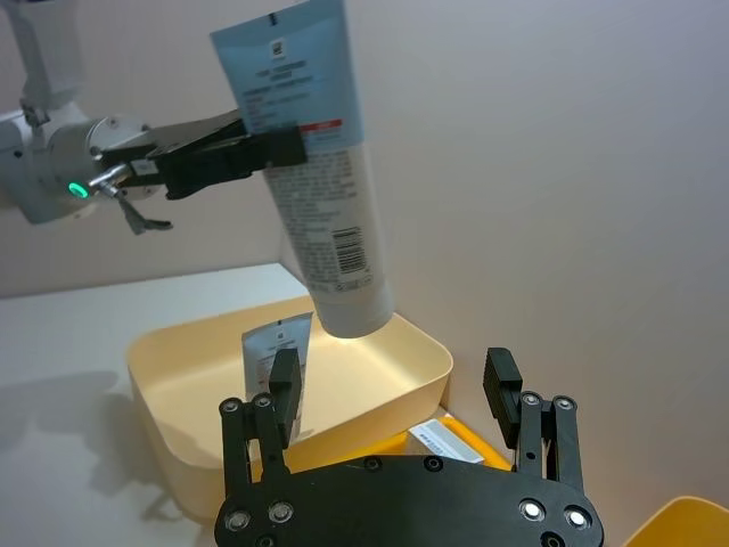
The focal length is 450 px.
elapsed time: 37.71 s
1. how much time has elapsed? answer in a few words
37.71 s
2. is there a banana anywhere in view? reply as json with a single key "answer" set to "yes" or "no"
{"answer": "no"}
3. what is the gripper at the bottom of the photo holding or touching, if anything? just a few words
nothing, it looks open and empty
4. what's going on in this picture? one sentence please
a robot arm holds up a blue and white squeeze tube near a pale yellow bin with another tube in it, while a black gripper sits open in the foreground.
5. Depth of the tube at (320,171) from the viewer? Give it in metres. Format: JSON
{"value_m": 0.222}
